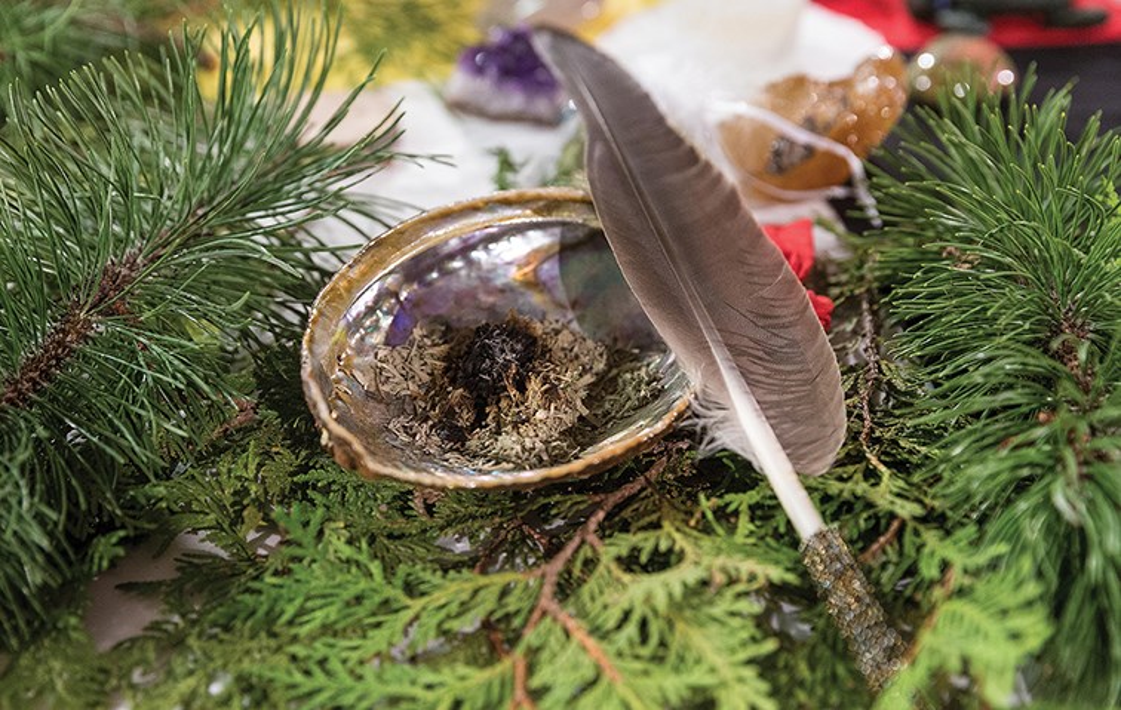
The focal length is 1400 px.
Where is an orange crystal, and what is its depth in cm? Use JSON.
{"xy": [822, 116], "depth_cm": 58.6}
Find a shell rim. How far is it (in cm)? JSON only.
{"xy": [472, 480], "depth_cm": 38.7}
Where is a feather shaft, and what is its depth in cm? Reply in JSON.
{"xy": [722, 319], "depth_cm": 42.2}
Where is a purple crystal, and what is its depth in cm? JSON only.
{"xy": [510, 62], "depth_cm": 66.1}
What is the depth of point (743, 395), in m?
0.407
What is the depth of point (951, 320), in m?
0.422
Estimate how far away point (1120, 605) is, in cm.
34.2
